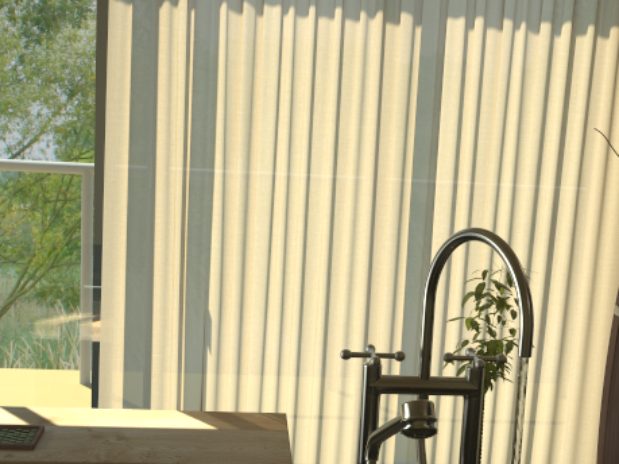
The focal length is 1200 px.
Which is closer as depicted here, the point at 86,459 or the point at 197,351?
the point at 86,459

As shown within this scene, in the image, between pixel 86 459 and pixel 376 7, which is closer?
pixel 86 459

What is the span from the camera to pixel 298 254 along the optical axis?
4.00 m

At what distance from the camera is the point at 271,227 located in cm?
397

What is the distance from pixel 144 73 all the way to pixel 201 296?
0.74 metres

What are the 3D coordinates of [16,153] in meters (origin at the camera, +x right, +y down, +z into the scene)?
(-0.98, -0.26, 4.11)

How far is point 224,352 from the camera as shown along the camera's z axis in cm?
400

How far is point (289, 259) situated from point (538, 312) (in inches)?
34.6

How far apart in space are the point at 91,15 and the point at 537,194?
62.9 inches

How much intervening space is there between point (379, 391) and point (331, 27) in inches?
87.8

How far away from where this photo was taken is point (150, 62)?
389 centimetres

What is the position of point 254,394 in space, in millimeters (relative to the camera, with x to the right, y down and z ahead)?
(-187, 553, 4056)

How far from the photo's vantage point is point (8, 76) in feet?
13.4

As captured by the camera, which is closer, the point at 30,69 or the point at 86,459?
the point at 86,459

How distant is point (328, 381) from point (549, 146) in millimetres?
1083

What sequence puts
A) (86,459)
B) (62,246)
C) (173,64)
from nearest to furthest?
(86,459), (173,64), (62,246)

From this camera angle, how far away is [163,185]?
3.94 m

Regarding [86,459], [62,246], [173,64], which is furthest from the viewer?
[62,246]

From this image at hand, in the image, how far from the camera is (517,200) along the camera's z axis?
157 inches

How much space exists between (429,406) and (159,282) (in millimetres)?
2411

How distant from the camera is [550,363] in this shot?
4089 mm

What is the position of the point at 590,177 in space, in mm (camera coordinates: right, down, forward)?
(944, -184, 3995)

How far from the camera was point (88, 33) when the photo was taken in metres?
4.07
